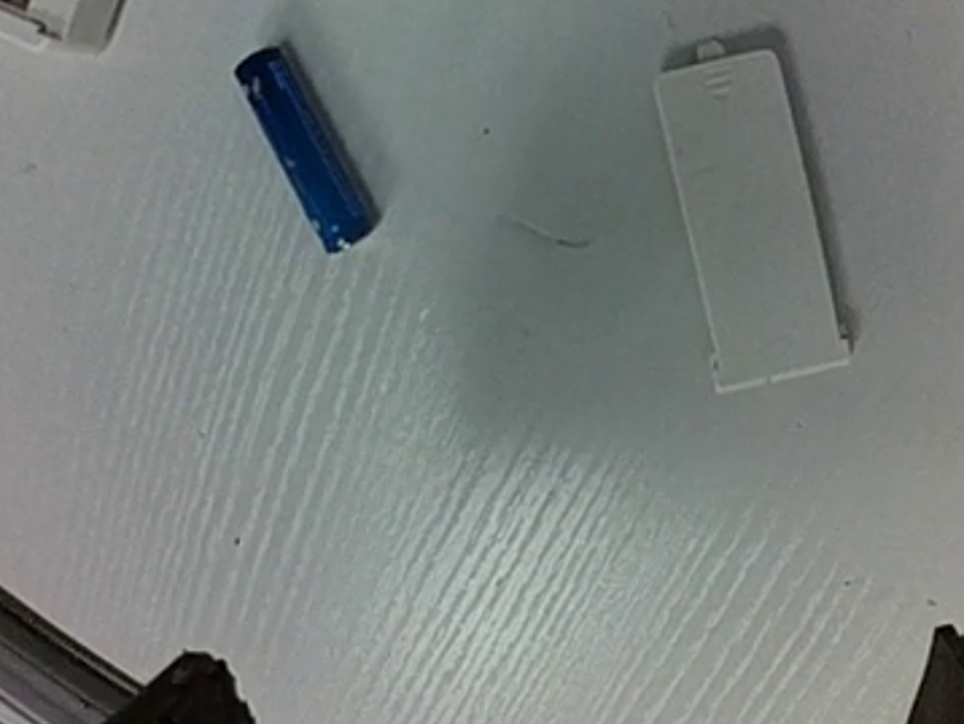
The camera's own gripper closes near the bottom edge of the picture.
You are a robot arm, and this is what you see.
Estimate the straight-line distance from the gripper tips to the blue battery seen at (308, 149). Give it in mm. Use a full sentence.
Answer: Distance from the claw tips to the blue battery seen at (308, 149) is estimated at 118 mm.
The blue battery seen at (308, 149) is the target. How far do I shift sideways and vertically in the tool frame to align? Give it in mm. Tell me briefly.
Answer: Shift 52 mm to the left and 27 mm up.
